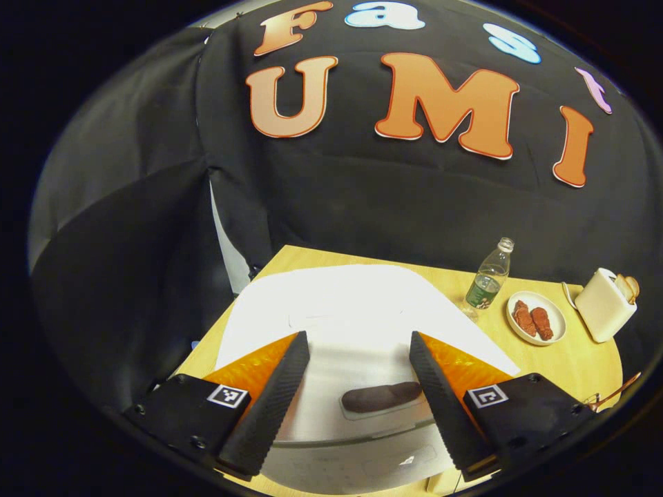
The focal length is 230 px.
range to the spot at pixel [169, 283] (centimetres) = 63.4
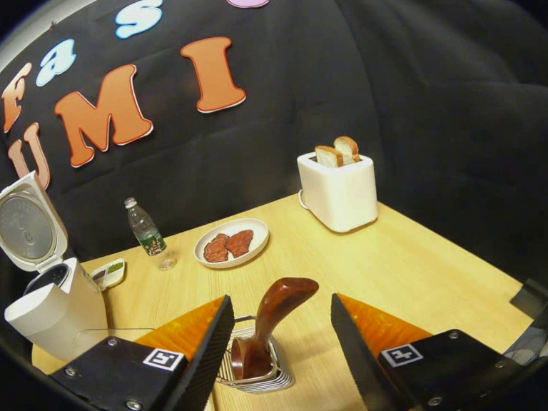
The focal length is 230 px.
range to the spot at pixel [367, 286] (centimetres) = 32.1
